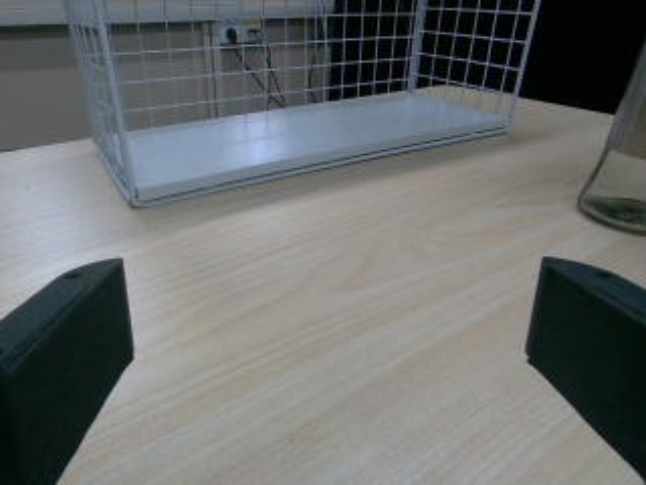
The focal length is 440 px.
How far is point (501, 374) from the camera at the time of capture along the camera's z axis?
0.182 metres

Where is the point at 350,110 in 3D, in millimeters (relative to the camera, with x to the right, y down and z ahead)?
(33, -163, 545)

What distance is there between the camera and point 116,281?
3.21 inches

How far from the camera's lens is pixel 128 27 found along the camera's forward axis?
4.491 feet

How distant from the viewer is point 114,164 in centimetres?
33.6

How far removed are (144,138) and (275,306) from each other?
11.45 inches

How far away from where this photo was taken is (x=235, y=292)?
0.222 m

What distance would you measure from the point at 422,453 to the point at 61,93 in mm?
1582

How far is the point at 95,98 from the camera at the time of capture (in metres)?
0.342

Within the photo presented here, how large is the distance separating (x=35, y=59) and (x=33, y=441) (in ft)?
5.179

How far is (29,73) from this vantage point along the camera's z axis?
50.02 inches

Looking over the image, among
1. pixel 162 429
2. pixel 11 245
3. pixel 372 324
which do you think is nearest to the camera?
pixel 162 429

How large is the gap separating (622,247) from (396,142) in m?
0.195

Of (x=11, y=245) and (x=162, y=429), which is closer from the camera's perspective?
(x=162, y=429)

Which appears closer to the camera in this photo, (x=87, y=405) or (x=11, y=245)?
(x=87, y=405)

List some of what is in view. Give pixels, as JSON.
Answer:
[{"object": "basket", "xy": [299, 102]}]

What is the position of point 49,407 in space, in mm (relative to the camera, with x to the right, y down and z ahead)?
(-41, 24, 62)

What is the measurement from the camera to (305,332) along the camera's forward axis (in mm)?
198
